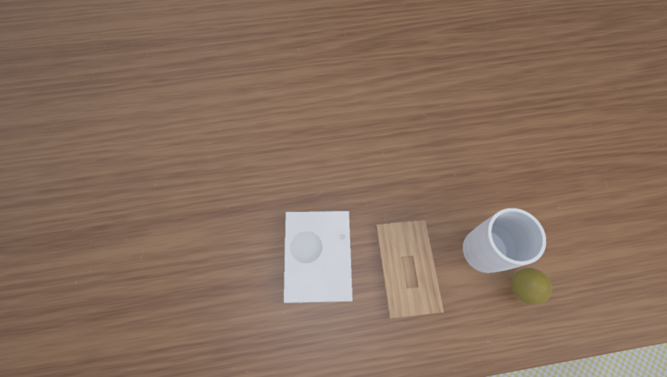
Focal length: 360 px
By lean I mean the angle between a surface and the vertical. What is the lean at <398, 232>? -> 90 degrees.
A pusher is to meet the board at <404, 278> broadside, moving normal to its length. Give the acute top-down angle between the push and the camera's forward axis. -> 84 degrees.
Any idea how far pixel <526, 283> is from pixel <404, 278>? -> 0.128 m.
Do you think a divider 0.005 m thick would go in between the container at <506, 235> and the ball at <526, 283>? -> Yes.
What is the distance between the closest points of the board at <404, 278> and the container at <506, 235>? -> 0.039 m.
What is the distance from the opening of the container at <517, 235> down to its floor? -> 0.074 m.
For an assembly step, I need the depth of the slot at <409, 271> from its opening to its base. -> 0.005 m.
